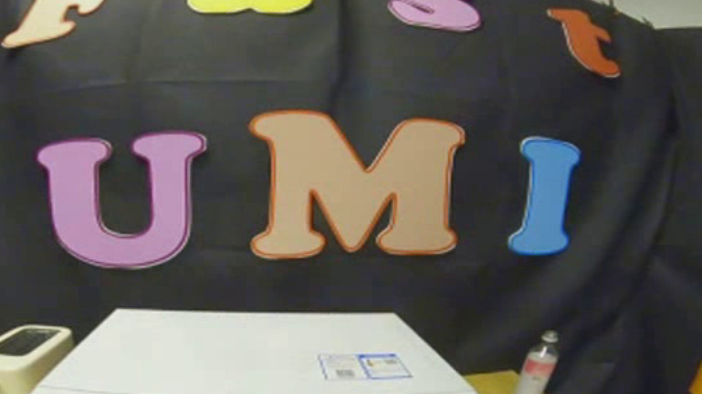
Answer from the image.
- point-to-point distance the spot at (436, 88)–the spot at (495, 147) (meters): 0.152
- further back: the spot at (286, 342) or the spot at (495, 147): spot at (495, 147)
- estimated depth of the spot at (428, 79) (meters): 0.685
- the spot at (428, 79)–the spot at (286, 342) distance (meters): 0.526
